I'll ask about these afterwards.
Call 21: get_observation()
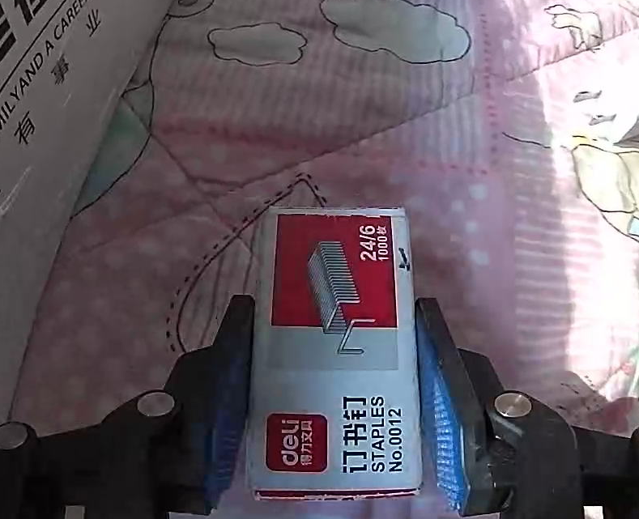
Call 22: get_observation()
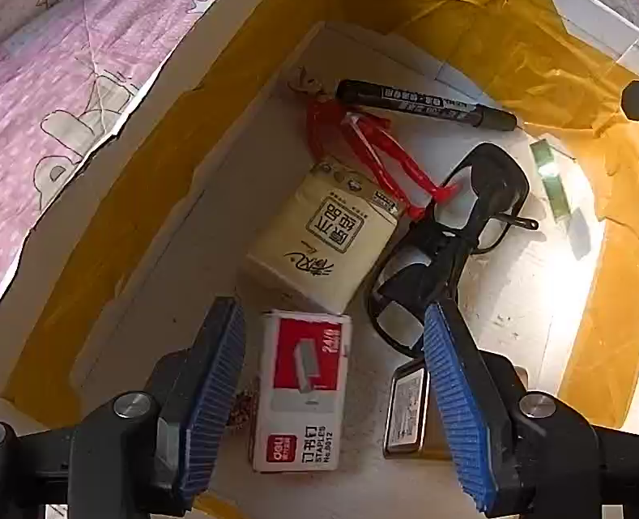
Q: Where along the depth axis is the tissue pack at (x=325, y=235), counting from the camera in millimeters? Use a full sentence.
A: Along the camera's viewing axis, the tissue pack at (x=325, y=235) is 243 mm out.
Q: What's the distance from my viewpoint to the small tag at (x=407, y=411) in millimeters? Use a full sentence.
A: As far as I can tell, the small tag at (x=407, y=411) is 217 mm from the camera.
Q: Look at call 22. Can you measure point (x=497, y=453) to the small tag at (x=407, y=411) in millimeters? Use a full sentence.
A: The distance separating point (x=497, y=453) and the small tag at (x=407, y=411) is roughly 149 mm.
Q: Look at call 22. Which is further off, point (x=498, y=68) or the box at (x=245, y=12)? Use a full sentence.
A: Of point (x=498, y=68) and the box at (x=245, y=12), the one with the larger depth is point (x=498, y=68).
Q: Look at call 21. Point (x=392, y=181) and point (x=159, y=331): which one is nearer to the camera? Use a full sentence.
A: Out of point (x=392, y=181) and point (x=159, y=331), closest to the camera is point (x=159, y=331).
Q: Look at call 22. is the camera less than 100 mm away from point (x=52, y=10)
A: No
